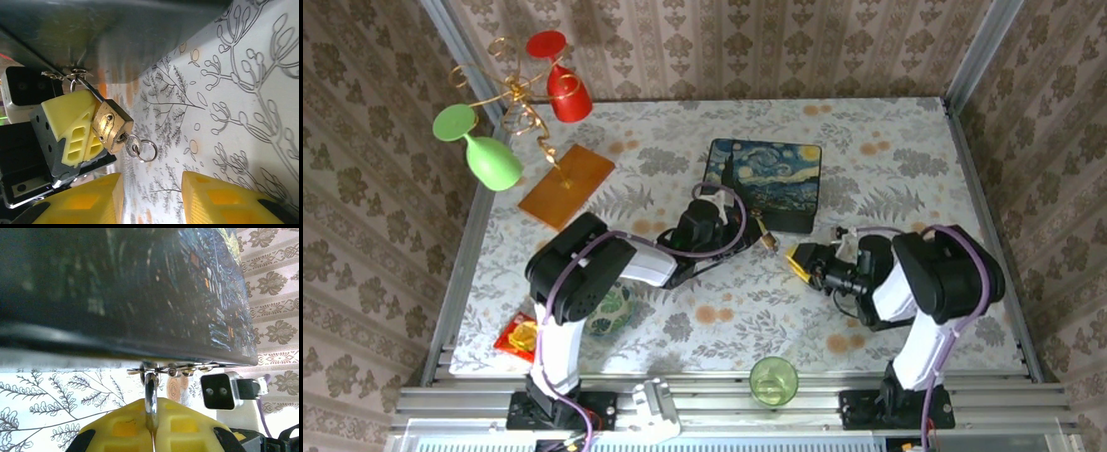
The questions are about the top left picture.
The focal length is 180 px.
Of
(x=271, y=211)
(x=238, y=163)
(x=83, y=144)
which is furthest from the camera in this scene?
(x=83, y=144)

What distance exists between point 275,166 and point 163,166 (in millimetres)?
107

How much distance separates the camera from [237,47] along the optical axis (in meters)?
0.076

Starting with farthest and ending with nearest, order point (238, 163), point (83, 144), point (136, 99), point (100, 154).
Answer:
point (136, 99), point (100, 154), point (83, 144), point (238, 163)

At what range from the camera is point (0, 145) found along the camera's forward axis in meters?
0.149

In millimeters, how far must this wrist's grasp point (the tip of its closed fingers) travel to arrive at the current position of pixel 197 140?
36

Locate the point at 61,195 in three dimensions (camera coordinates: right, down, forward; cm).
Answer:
(-3.4, 3.2, 6.8)

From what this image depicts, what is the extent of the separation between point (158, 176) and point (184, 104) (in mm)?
87

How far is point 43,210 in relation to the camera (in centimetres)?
5.9

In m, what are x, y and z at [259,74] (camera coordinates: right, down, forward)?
(0.040, -0.014, 0.067)

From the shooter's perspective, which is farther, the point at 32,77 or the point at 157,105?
the point at 32,77

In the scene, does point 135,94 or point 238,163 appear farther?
point 135,94

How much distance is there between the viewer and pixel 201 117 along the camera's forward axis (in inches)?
4.05

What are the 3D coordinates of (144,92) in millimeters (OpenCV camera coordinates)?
(-7, -20, 199)

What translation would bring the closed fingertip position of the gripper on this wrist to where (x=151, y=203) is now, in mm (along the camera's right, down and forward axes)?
(0, 65, 106)

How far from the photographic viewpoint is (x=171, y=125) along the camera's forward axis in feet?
0.460

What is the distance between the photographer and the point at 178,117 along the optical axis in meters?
0.129

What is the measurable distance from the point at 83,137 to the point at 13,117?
0.096 metres

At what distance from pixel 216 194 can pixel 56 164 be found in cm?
11.9

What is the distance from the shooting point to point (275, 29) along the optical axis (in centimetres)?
6.0

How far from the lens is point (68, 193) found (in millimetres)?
69

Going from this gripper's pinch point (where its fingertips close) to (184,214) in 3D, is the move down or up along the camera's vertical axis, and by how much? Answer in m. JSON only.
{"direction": "down", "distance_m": 0.038}

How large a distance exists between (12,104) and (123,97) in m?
0.161

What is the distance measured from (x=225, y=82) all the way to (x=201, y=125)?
3.0 centimetres

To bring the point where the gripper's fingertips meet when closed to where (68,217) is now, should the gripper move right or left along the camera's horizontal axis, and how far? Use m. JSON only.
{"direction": "left", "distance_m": 0.027}

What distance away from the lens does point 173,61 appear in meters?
0.131

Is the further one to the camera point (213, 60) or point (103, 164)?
point (103, 164)
